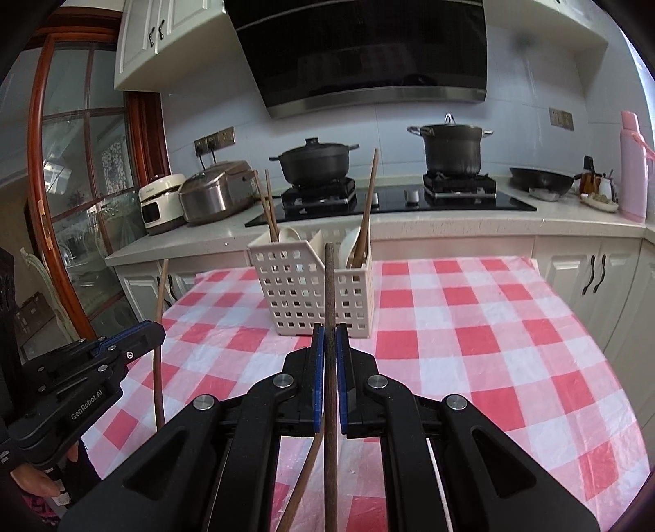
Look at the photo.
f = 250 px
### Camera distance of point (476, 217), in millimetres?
466 millimetres

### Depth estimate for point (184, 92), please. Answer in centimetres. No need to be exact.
96 centimetres

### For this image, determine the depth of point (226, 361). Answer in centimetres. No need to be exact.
33 centimetres

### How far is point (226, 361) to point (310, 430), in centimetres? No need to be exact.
31 centimetres

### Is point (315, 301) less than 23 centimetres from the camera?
no

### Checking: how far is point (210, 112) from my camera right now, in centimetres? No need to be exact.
101 centimetres

